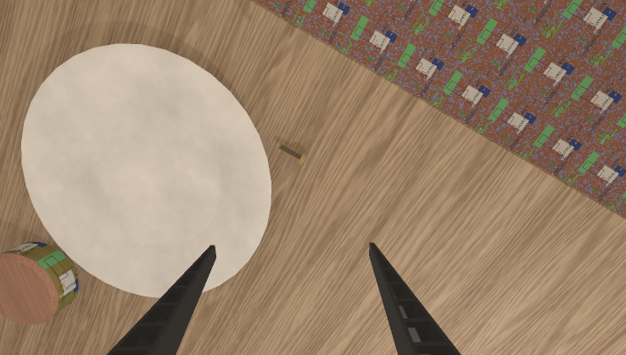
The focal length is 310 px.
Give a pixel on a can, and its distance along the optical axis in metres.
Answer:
(30, 283), 0.317 metres

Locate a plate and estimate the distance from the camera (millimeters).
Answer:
(145, 168), 305 millimeters

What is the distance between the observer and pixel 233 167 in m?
0.290

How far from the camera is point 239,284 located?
33.5cm

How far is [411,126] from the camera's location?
10.81 inches

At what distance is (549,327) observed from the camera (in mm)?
314

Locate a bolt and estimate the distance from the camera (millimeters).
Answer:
[294,154], 283 millimeters

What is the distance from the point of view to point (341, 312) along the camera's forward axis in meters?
0.332

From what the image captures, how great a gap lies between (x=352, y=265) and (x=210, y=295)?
159 mm

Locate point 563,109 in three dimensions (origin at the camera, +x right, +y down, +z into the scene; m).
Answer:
(0.866, -0.235, 1.089)

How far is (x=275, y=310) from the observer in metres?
0.339

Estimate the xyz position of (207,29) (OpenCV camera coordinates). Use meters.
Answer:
(-0.092, -0.129, 0.269)

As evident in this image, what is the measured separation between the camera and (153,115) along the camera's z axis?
29.0 cm

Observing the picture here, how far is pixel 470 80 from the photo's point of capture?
109.1 centimetres

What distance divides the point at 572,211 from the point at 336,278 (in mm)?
224

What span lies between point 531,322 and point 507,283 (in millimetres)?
50

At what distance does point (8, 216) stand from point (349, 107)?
0.386m
